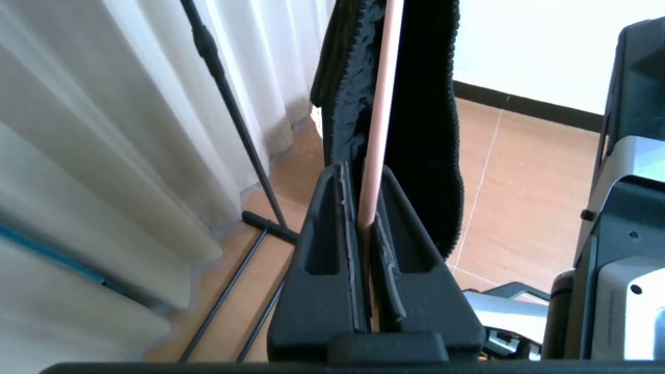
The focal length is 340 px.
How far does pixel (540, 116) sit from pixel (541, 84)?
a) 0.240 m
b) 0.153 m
b) 0.153 m
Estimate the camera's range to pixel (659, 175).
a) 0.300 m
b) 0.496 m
a) 0.300 m
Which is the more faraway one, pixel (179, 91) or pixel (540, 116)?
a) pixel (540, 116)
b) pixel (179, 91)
a) pixel (540, 116)
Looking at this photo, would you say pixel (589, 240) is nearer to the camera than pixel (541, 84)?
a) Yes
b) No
a) Yes
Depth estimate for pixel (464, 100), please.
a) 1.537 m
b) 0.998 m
a) 1.537 m
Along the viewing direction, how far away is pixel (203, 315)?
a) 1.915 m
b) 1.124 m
b) 1.124 m
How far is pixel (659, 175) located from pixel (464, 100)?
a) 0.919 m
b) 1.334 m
b) 1.334 m
